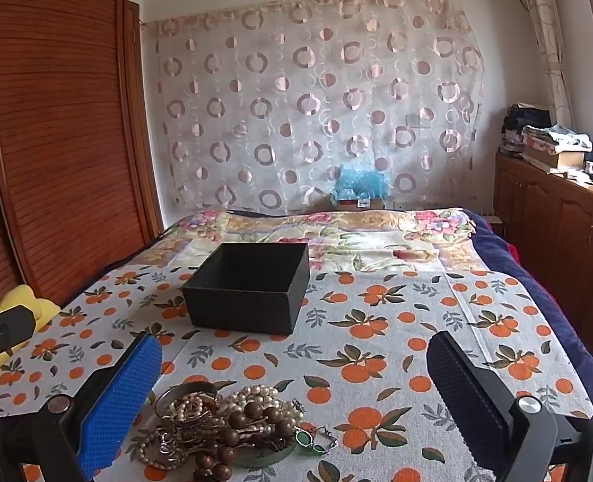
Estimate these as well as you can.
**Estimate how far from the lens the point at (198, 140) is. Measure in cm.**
Roughly 220 cm from the viewpoint.

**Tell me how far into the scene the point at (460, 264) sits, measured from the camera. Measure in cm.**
103 cm.

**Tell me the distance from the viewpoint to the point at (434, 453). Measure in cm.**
Roughly 19 cm from the viewpoint.

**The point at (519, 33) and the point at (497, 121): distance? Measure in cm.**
About 72 cm.

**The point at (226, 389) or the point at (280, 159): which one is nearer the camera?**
The point at (226, 389) is the nearer one.

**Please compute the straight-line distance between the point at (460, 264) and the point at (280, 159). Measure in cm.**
147 cm or so.

